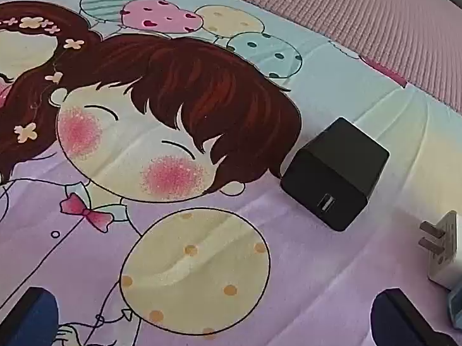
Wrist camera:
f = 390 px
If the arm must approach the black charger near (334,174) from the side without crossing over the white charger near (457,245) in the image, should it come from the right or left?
left
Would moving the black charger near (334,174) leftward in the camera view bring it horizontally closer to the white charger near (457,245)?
no
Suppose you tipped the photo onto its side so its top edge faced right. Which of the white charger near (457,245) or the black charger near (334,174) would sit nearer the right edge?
the black charger
